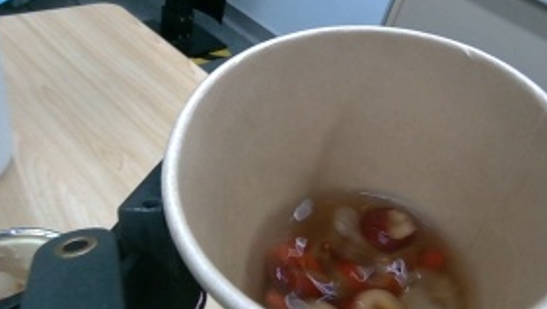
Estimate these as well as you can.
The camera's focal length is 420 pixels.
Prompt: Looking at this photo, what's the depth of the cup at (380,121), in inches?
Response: 5 in

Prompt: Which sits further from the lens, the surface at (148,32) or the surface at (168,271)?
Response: The surface at (148,32)

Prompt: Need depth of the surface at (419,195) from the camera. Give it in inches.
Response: 5 in

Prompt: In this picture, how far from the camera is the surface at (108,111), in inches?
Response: 20 in

